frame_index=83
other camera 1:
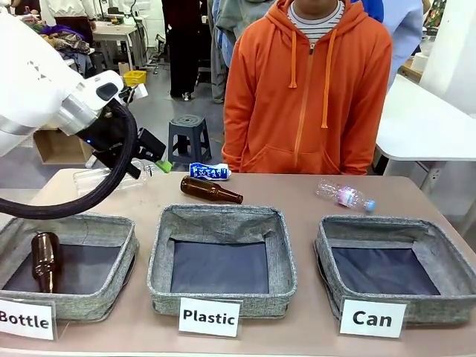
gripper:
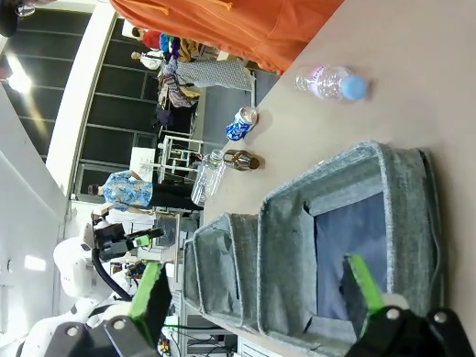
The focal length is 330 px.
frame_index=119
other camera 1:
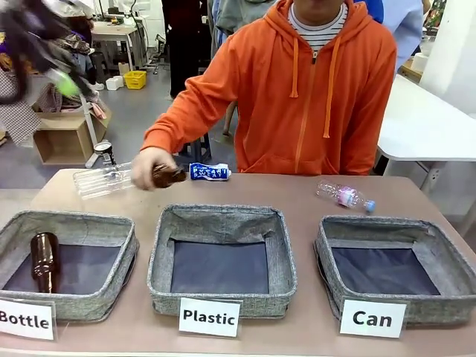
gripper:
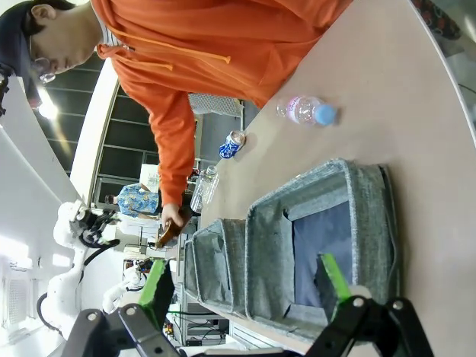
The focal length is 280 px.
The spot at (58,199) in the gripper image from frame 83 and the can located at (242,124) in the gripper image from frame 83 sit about 5.288 metres from each other.
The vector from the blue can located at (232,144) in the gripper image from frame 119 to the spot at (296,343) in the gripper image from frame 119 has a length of 0.610 metres.
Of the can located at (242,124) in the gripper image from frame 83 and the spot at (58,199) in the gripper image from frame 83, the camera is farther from the spot at (58,199) in the gripper image from frame 83.
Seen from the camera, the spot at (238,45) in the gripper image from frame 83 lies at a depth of 0.666 metres.
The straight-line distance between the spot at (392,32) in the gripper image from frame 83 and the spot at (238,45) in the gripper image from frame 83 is 0.368 metres.
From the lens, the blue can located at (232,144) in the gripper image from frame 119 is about 0.867 metres away.
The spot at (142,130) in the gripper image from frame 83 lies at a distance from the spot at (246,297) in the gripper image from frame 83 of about 6.251 metres.
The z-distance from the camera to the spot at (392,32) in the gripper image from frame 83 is 0.375 metres.
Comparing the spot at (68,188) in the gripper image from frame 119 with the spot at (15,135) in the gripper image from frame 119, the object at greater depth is the spot at (68,188) in the gripper image from frame 119.
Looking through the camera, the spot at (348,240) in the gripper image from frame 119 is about 0.364 metres away.
